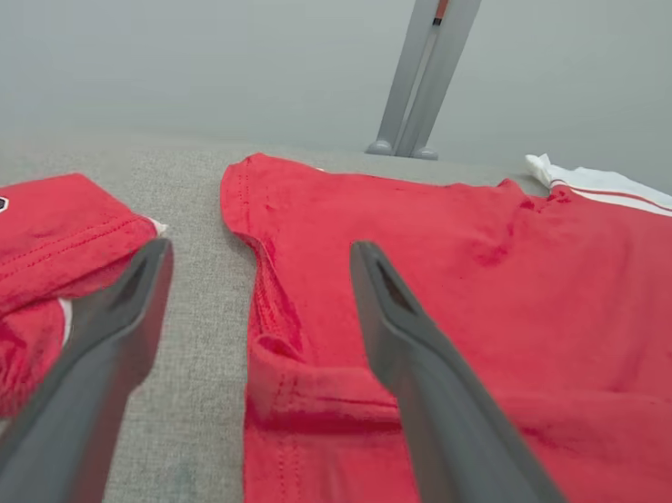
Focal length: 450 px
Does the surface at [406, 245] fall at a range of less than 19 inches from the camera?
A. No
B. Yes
B.
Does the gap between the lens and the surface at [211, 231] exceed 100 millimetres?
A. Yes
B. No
A.
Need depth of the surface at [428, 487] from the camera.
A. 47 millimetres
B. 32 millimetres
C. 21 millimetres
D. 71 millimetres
D.
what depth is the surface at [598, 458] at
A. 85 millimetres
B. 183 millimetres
B.
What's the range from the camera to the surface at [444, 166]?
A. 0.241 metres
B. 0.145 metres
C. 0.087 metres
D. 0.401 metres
D.
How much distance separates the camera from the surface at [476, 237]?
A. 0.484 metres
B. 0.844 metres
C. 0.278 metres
C.
